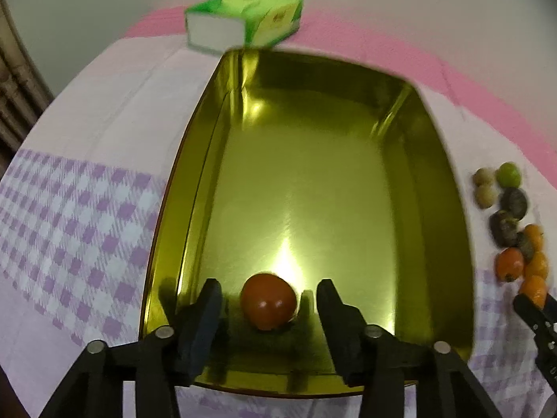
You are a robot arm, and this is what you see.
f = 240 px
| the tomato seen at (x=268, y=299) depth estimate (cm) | 11.6 |
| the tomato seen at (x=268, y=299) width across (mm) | 31 |
